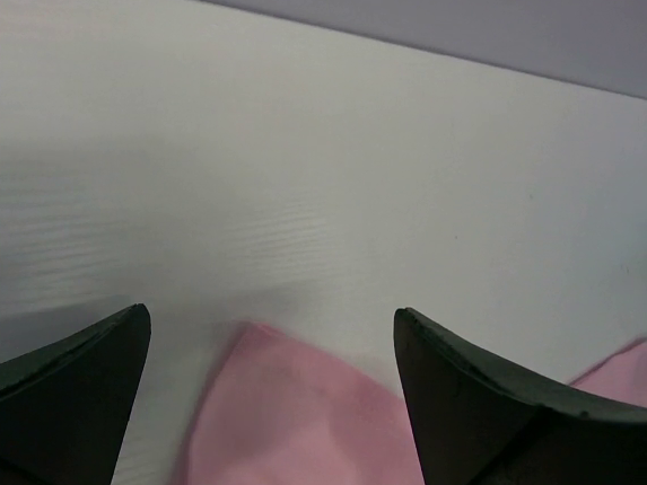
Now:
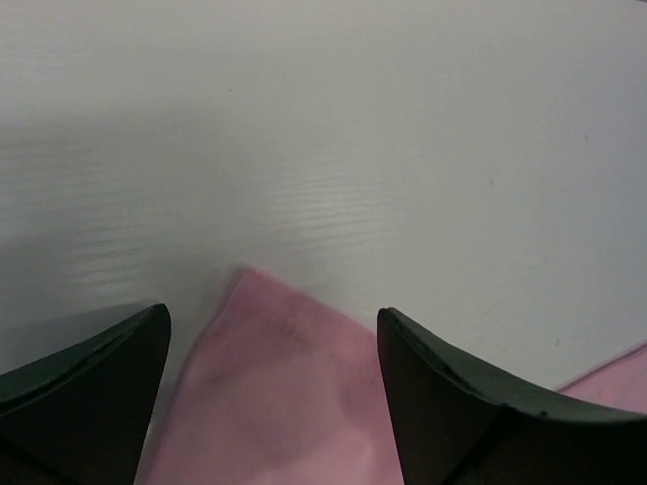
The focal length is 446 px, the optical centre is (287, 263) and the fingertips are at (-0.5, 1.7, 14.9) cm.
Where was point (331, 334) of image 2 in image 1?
[326, 375]
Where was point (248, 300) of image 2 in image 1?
[251, 351]
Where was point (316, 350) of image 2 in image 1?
[313, 390]
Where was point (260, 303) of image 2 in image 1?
[261, 353]
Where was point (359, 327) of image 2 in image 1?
[352, 369]
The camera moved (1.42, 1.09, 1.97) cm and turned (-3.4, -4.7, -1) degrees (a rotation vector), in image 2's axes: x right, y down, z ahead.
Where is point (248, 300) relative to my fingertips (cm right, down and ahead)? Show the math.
In image 1: (251, 351)
Lens distortion: small
Without the rotation = (251, 351) rotated by (3.4, 4.7, 1) degrees = (287, 323)
Shift in x = 287 - 248 = 39 px
Pixels from centre = 287 - 287 = 0 px
Depth = (focal length * move right - pixels from centre * move ahead) / shift = (446 * 1.42 - 0 * 1.97) / 39 = (633.32 - 0) / 39 = 633.32 / 39 = 16.2 cm
Right of the camera = (x - centre x) * depth / focal length = (248 - 287) * 16.2 / 446 = -1.4 cm
Down from the camera = (y - centre y) * depth / focal length = (300 - 263) * 16.2 / 446 = 1.3 cm
Offset = (right, down, depth) - fingertips = (-1.4, 1.3, 16.2) - (-0.5, 1.7, 14.9) = (-0.9, -0.4, 1.3) cm
Would closing now pinch that exact spot? maybe
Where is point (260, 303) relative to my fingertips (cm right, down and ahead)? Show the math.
In image 1: (261, 353)
Lens distortion: small
Without the rotation = (261, 353) rotated by (3.4, 4.7, 1) degrees = (296, 325)
Shift in x = 296 - 260 = 36 px
Pixels from centre = 296 - 287 = 9 px
Depth = (focal length * move right - pixels from centre * move ahead) / shift = (446 * 1.42 - 9 * 1.97) / 36 = (633.32 - 17.73) / 36 = 615.59 / 36 = 17.1 cm
Right of the camera = (x - centre x) * depth / focal length = (260 - 287) * 17.1 / 446 = -1.0 cm
Down from the camera = (y - centre y) * depth / focal length = (303 - 263) * 17.1 / 446 = 1.5 cm
Offset = (right, down, depth) - fingertips = (-1.0, 1.5, 17.1) - (-0.5, 1.7, 14.9) = (-0.5, -0.2, 2.2) cm
Would closing now pinch that exact spot? maybe
